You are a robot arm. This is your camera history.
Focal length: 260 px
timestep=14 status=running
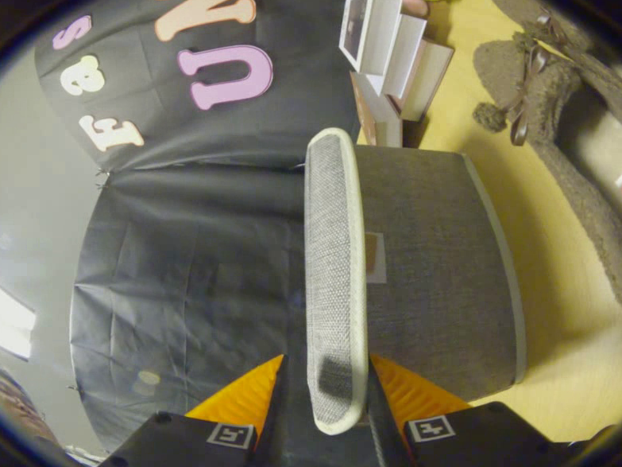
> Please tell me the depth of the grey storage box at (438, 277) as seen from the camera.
16.5 centimetres.
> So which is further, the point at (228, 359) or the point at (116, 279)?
The point at (116, 279).
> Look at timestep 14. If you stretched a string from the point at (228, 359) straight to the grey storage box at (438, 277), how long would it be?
92.3 centimetres.
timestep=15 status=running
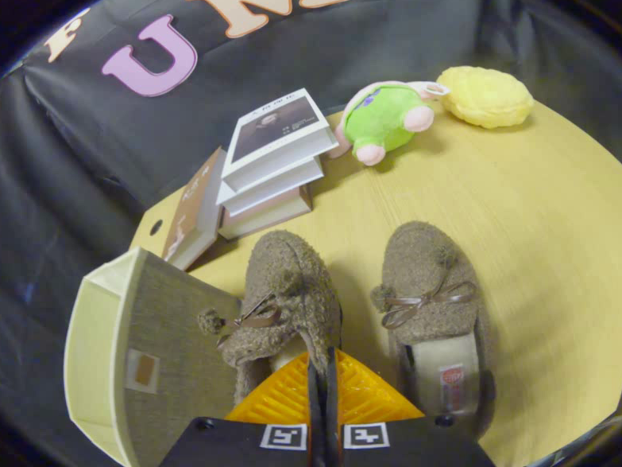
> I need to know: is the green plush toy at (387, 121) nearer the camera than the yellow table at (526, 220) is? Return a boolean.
False
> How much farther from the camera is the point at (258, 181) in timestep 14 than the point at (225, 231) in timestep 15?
65.7 centimetres.
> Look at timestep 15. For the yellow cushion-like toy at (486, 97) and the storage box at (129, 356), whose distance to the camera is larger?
The yellow cushion-like toy.
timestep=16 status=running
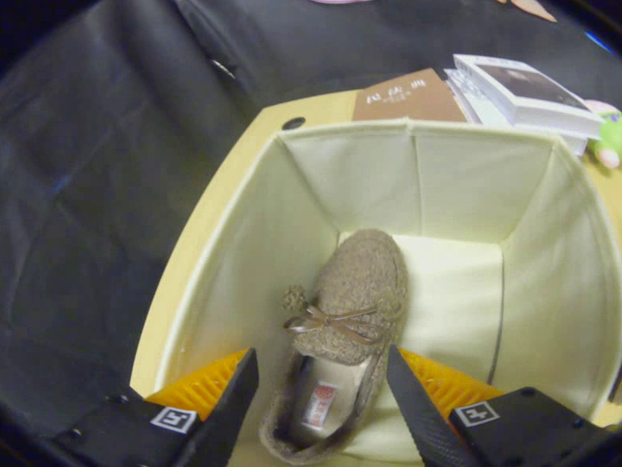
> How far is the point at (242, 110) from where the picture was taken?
73.4 centimetres.
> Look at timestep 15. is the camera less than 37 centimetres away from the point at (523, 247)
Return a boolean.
True
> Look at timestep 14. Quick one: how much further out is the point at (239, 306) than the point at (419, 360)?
77.1 centimetres.
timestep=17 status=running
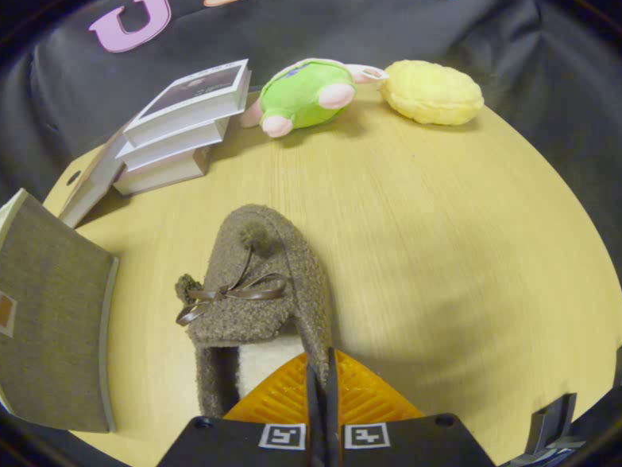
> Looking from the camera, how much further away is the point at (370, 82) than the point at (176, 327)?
10.3 centimetres.
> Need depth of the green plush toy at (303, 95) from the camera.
29.8 centimetres.
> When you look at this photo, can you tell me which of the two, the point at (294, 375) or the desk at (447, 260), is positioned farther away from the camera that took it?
The desk at (447, 260).
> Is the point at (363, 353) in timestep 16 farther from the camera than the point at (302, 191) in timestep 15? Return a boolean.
False
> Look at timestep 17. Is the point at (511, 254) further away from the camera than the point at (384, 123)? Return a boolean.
False
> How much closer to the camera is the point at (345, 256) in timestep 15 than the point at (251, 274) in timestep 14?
64.0 centimetres.
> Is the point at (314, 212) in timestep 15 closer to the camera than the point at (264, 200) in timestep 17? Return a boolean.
False
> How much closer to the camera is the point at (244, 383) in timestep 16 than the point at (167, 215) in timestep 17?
20.3 centimetres.
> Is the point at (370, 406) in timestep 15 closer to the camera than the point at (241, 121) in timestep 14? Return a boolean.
True
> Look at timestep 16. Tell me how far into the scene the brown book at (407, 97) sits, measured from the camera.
34.6 centimetres.
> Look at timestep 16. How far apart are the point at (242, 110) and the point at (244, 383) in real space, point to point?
85.0 centimetres.
